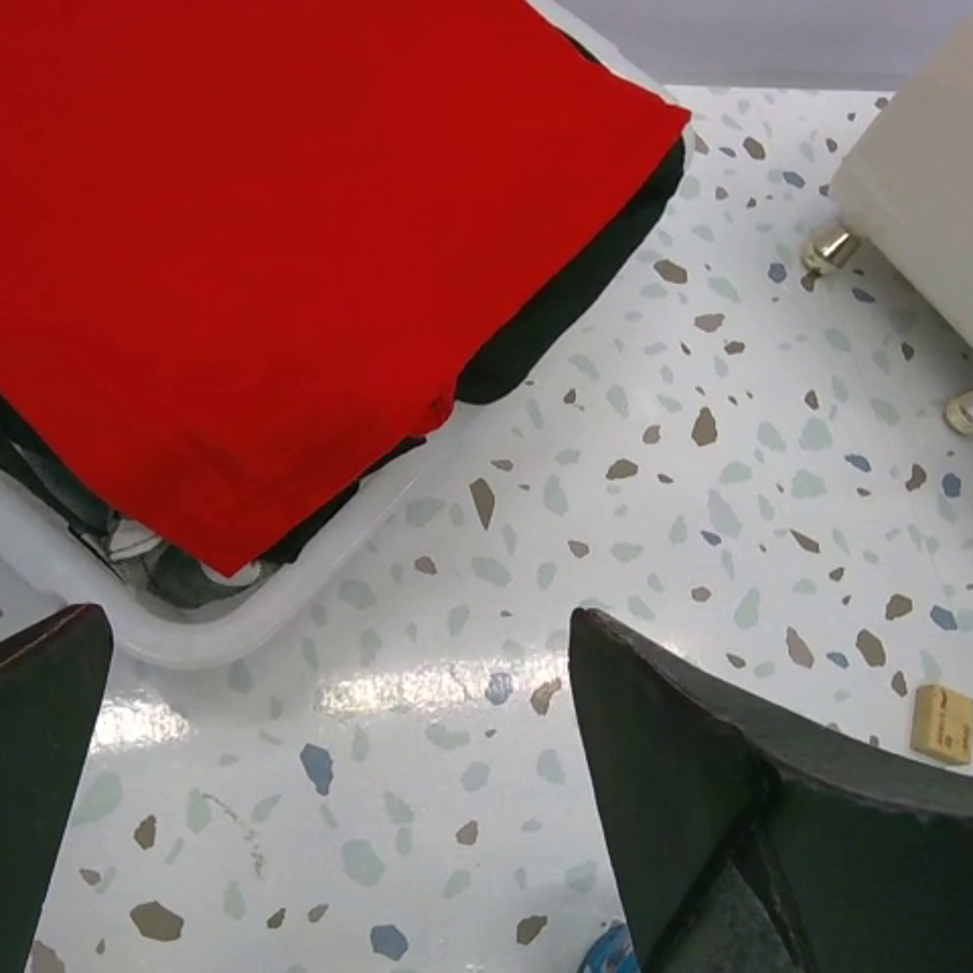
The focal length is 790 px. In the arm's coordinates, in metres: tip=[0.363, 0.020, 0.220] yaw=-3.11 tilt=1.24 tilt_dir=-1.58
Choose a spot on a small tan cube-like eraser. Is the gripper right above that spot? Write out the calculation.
Small tan cube-like eraser: pixel (945, 714)
Spot straight below the gripper: (295, 736)
Gap right in the image ~ 0.311 m
Gap up in the image ~ 0.012 m
Image right, in the arm's axes = (cos(yaw), sin(yaw)) = (cos(-3.11), sin(-3.11)) = (-1.000, -0.032)
Image up, in the arm's axes = (-sin(yaw), cos(yaw)) = (0.032, -1.000)
Move = gap right * image right + gap up * image up = 0.311 * (-1.000, -0.032) + 0.012 * (0.032, -1.000) = (-0.311, -0.022) m
Target = tip + move = (0.363, 0.020) + (-0.311, -0.022) = (0.052, -0.002) m
Length of the move = sqrt((-0.311)**2 + (-0.022)**2) = 0.312 m
Lined up (within 0.02 m)? 0.312 >= 0.02, so no
